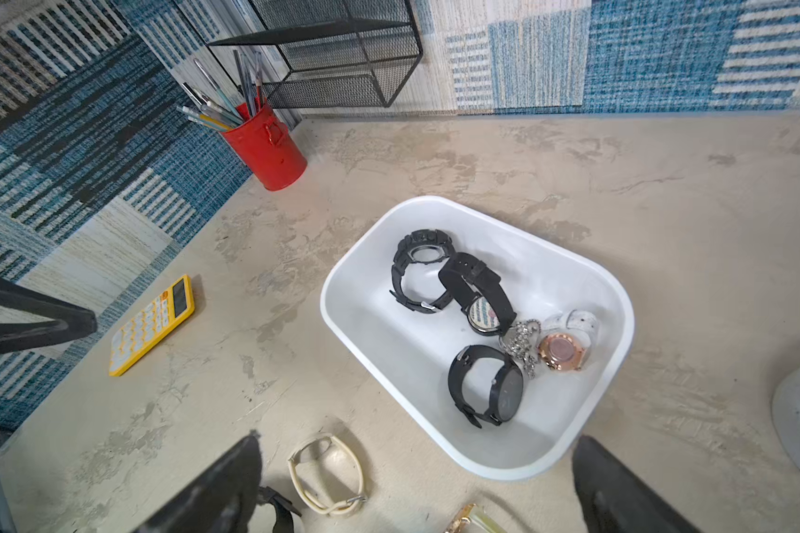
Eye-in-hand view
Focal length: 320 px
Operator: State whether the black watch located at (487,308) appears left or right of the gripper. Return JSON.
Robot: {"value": "right"}
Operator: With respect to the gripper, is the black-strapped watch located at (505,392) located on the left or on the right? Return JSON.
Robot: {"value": "right"}
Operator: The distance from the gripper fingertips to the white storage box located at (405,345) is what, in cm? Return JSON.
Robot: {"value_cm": 23.3}
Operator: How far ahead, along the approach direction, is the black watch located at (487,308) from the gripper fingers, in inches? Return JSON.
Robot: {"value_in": 7.6}
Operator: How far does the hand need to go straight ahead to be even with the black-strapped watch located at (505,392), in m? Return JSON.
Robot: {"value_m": 0.120}
